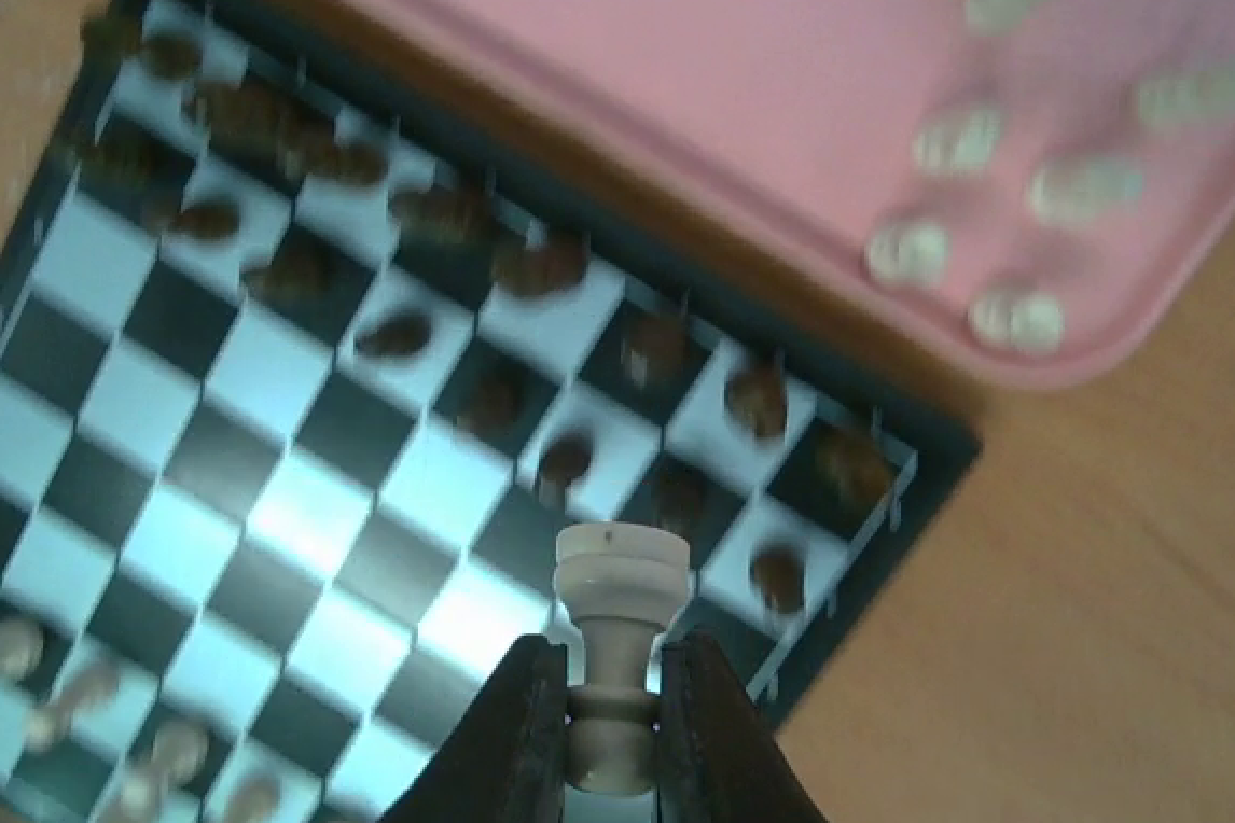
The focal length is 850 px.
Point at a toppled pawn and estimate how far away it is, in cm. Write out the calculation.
Location: (776, 565)
Edge pixels: (776, 541), (776, 612)
Size in pixels = 612 − 541 = 71 px
True size ≈ 2.0 cm
Depth = focal length × true size / size in pixels = 850 × 2.0 / 71 = 23.9 cm
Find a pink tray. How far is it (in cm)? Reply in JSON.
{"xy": [744, 31], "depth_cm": 23.7}
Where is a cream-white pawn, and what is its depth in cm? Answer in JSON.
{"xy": [11, 651], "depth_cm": 27.1}
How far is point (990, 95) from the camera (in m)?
0.23
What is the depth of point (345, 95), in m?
0.24
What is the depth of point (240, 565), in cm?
26.4
